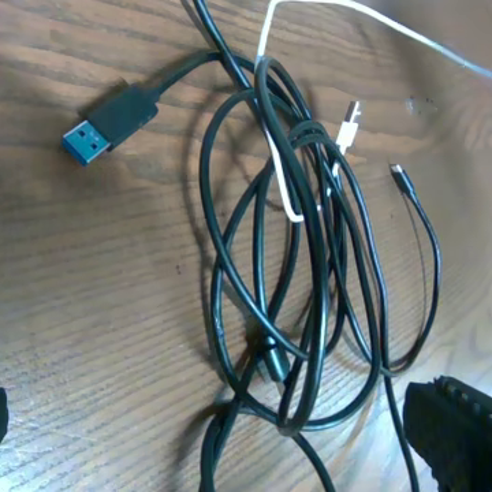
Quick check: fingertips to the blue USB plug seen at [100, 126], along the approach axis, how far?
9.5 cm ahead.
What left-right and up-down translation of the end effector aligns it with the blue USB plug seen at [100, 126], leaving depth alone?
Shift 3.8 cm to the left and 4.0 cm up.
